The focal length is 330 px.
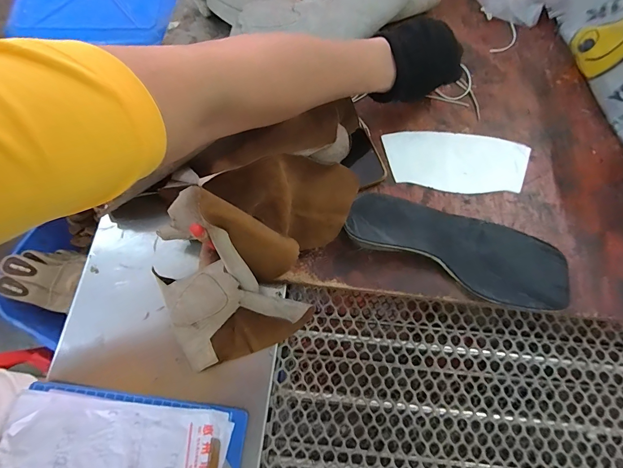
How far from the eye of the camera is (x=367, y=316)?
39.1 cm

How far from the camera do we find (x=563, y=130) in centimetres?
42.2

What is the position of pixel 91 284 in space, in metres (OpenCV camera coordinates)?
(-0.249, 0.058, 0.378)

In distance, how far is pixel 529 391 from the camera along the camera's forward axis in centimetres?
37.0

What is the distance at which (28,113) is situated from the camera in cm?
13.2

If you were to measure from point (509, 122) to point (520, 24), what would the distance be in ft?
0.536

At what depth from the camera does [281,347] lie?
0.372 m

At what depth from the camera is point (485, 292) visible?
350 mm

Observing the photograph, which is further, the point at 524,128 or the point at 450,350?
the point at 524,128

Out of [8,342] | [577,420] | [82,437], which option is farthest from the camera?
[8,342]

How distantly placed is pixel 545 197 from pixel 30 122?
18.56 inches

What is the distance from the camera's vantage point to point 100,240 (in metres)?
0.399

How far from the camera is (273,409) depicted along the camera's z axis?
0.355 metres

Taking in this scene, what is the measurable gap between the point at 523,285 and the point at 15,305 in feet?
3.855

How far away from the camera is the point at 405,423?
360mm

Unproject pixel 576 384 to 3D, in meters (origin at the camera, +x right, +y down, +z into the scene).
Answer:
(0.296, 0.168, 0.372)

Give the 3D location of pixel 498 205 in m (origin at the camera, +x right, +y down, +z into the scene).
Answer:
(0.221, -0.033, 0.394)

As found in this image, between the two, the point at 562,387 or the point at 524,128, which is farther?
the point at 524,128

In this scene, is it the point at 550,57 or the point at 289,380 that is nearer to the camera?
the point at 289,380

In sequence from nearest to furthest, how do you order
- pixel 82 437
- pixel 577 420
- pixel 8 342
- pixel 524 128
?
pixel 82 437 → pixel 577 420 → pixel 524 128 → pixel 8 342

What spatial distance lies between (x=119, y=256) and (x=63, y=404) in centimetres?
15.6

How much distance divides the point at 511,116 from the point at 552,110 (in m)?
0.054

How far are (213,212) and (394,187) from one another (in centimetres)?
22.2
